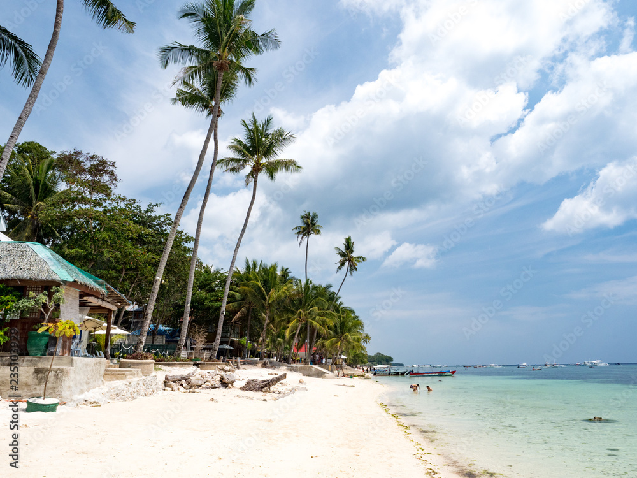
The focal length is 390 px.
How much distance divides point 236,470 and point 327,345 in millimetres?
40939

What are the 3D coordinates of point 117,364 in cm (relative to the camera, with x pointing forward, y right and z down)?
(1349, -688, 429)

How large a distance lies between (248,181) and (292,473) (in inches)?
825

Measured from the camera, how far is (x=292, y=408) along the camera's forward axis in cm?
1367

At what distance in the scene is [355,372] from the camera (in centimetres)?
5678

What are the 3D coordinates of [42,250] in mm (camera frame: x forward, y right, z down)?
(10664, -7475, 302)

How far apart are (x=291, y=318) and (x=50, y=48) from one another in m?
30.3

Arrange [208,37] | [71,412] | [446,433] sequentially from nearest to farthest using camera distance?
[71,412], [446,433], [208,37]

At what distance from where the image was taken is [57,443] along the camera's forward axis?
237 inches

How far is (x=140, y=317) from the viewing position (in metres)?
41.9

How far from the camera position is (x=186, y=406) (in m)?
11.0

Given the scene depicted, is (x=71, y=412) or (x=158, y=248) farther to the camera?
(x=158, y=248)

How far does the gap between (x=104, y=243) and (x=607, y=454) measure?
23.7 m

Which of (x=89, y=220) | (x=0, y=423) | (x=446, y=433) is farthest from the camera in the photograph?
(x=89, y=220)

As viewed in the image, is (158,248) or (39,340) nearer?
(39,340)

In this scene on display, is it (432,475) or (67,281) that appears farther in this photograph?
(67,281)

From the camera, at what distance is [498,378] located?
213 ft

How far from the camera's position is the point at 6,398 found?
8664 mm

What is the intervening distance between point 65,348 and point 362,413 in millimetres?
10118

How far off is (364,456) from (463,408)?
1389cm

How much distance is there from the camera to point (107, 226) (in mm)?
23000

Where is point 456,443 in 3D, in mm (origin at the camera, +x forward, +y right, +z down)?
(10812, 3785, 5621)

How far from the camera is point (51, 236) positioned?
84.4 ft
